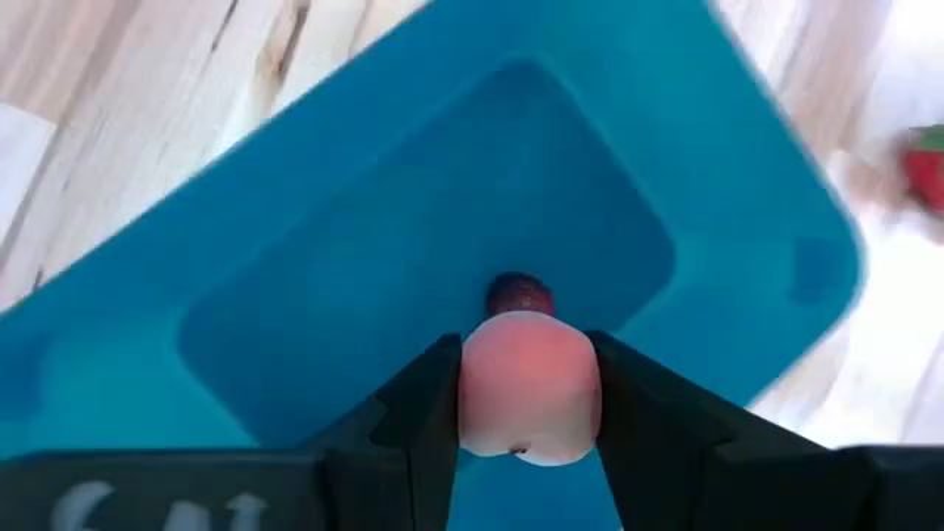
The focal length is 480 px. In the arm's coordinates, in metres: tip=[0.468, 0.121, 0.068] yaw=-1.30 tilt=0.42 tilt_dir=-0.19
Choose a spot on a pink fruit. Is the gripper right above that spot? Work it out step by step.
Pink fruit: pixel (528, 376)
Where the gripper would land: (521, 353)
Error right in the image ≈ -0.004 m
Error up in the image ≈ -0.001 m
Image right, in the arm's axes = (cos(yaw), sin(yaw)) = (cos(-1.30), sin(-1.30)) = (0.267, -0.964)
Image up, in the arm's axes = (-sin(yaw), cos(yaw)) = (0.964, 0.267)
Move = error right × image right + error up × image up = -0.004 × (0.267, -0.964) + (-0.001) × (0.964, 0.267) = (-0.002, 0.004) m
New position = tip + move = (0.468, 0.121) + (-0.002, 0.004) = (0.466, 0.125) m
Distance to move = √((-0.002)² + 0.004²) = 0.004 m
Lined up (within 0.02 m)? 0.004 < 0.02, so yes
